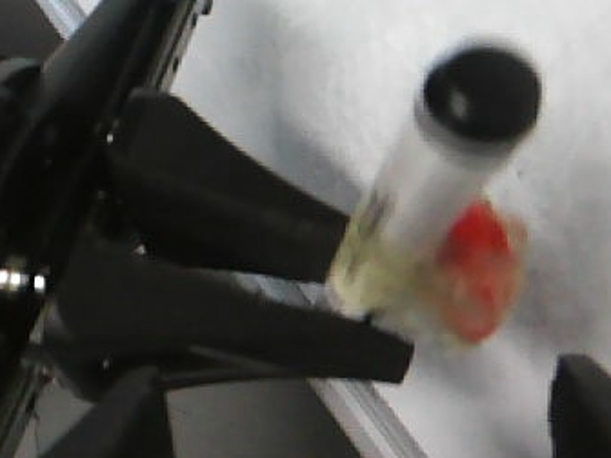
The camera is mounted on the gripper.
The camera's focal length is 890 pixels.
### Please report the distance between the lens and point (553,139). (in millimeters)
around 211 millimeters

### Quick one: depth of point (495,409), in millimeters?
around 242 millimeters

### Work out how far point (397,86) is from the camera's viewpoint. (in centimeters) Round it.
around 25 centimeters

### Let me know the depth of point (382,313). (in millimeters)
around 178 millimeters

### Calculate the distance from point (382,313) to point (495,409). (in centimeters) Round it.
around 8 centimeters

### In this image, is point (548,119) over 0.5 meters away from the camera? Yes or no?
no

